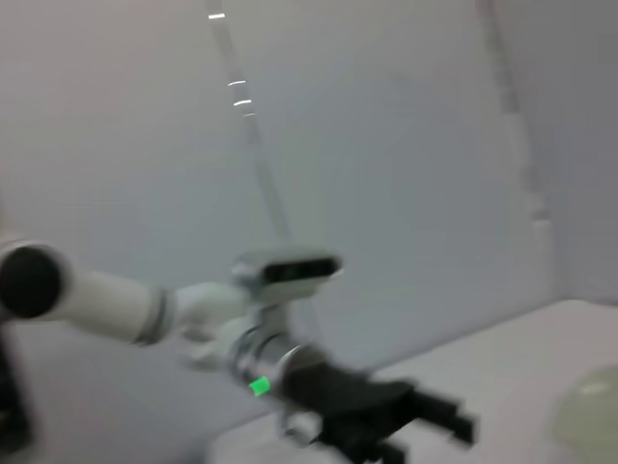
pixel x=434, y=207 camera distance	36.4 in.
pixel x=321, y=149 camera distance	35.2 in.
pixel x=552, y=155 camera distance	35.3 in.
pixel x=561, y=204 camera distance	36.0 in.
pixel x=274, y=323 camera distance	21.9 in.
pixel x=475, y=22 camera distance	36.1 in.
